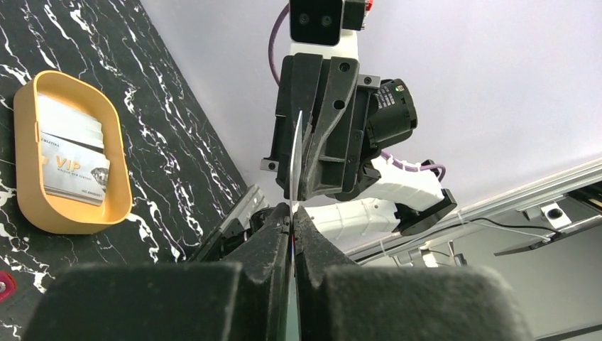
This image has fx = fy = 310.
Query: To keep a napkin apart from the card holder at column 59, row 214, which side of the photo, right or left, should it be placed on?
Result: Right.
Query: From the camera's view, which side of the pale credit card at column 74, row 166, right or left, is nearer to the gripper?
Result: Right.
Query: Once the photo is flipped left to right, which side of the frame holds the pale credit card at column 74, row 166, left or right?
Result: Right.
